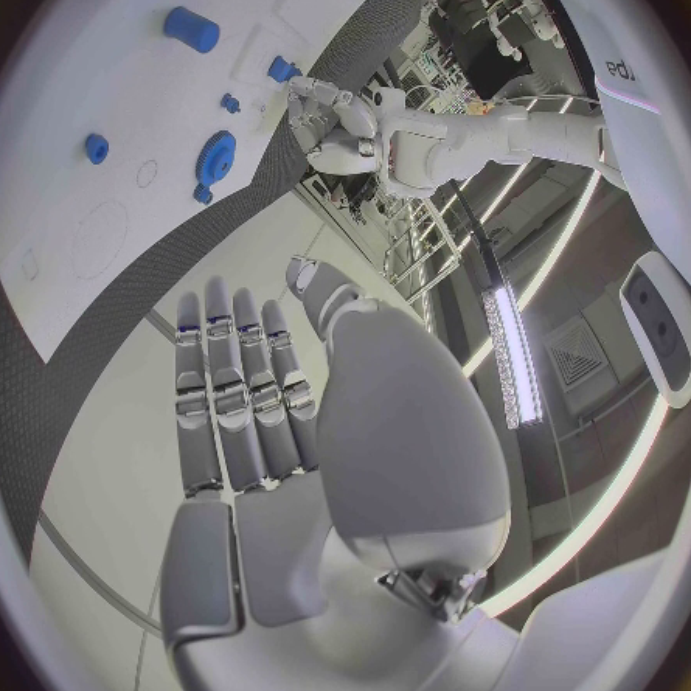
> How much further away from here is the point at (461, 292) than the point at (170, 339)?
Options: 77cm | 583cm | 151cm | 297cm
151cm
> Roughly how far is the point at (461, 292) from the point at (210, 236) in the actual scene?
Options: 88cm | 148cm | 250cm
250cm
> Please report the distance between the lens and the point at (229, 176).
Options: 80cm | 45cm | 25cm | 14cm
25cm
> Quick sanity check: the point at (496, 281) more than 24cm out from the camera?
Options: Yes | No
Yes
